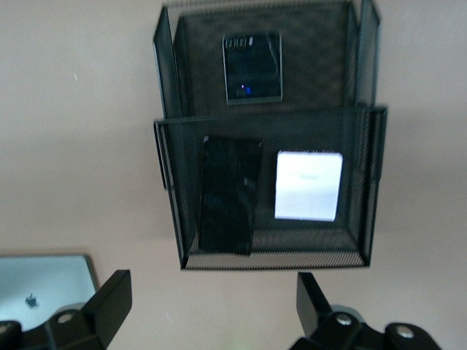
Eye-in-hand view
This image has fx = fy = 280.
[request] What does the slab at (228, 194) measure across? (Unit: millimetres)
[reply] About 68 mm.
[request] please estimate depth for the slab at (228, 194)
(Unit: millimetres)
[reply] About 355 mm.
